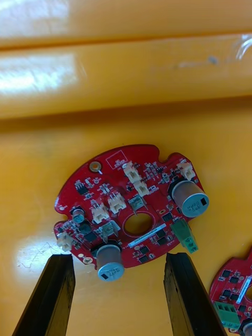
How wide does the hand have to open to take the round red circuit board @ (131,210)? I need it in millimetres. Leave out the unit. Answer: 94
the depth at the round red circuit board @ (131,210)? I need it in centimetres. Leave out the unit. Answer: 12.4
